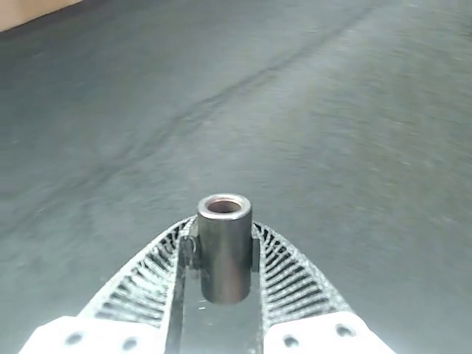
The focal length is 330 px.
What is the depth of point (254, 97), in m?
0.244
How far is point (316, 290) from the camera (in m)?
0.094
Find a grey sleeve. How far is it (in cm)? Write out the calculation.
Location: (223, 254)
Edge pixels: (195, 248), (251, 248)
Size in the image = 251 - 195 = 56 px
True size ~ 2.1 cm
Depth = focal length * true size / size in the image = 330 * 2.1 / 56 = 12.4 cm
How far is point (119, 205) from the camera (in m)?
0.206
